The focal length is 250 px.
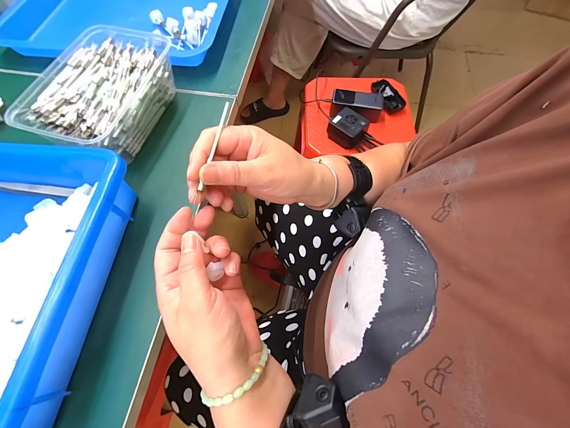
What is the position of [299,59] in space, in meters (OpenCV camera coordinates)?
(0.060, -0.649, 1.061)

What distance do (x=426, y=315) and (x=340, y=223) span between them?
0.144 metres

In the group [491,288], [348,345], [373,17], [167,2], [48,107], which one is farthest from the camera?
[373,17]

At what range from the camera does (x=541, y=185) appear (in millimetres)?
165

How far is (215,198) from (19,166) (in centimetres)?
20.9

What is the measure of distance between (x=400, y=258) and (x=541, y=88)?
0.512 ft

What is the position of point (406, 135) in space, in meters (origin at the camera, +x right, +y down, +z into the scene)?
(0.331, -0.215, 0.688)

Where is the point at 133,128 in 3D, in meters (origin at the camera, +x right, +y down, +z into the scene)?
(-0.172, -0.097, 0.285)

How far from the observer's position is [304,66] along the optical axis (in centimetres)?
108.4

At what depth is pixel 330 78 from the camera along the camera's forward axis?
741 mm

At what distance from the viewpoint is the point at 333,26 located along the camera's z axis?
0.899 meters

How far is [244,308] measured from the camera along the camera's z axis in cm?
22.7

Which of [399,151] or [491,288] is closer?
[491,288]

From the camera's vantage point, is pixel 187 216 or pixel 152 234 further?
pixel 152 234

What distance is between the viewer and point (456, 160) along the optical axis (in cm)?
21.8

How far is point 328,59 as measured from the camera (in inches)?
57.26

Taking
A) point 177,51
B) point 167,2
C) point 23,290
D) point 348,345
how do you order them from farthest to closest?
point 167,2 > point 177,51 > point 23,290 > point 348,345

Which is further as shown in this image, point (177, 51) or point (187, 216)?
point (177, 51)

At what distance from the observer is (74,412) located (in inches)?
7.99

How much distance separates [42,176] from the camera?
274 millimetres

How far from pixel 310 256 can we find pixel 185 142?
0.290m

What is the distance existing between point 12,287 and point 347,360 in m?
0.302
